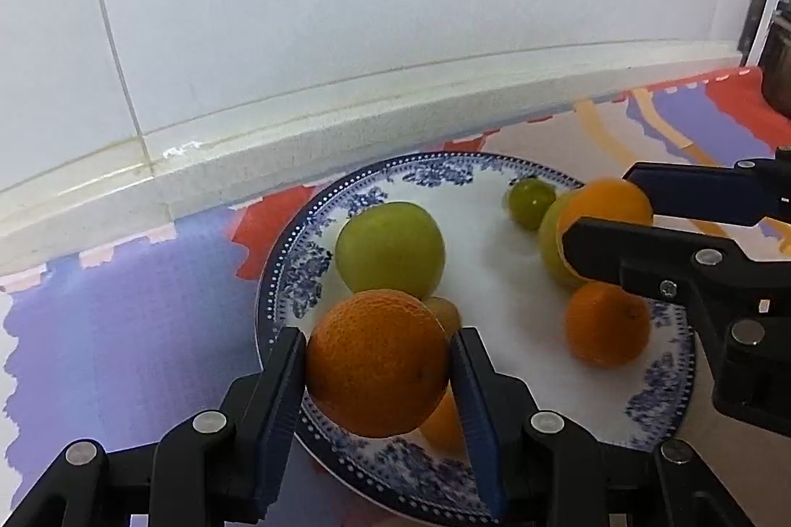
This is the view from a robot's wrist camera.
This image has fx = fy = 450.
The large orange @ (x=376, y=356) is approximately 36 millimeters in width.
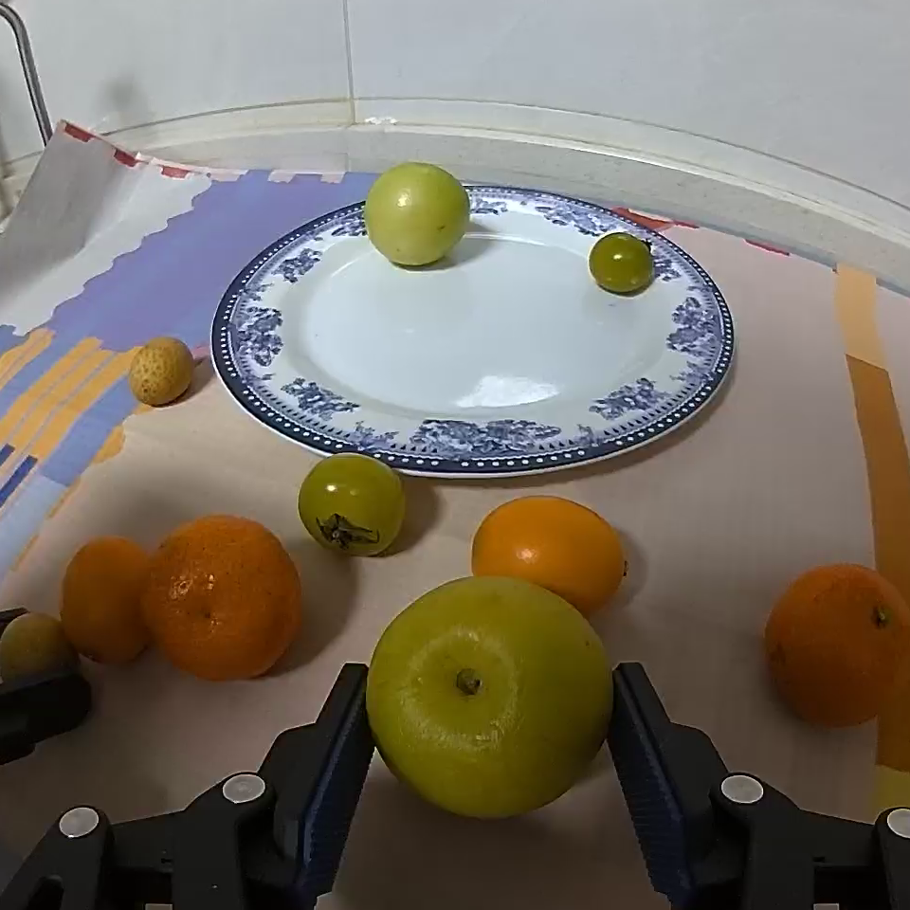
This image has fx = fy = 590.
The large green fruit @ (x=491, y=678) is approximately 43 millimeters in width.
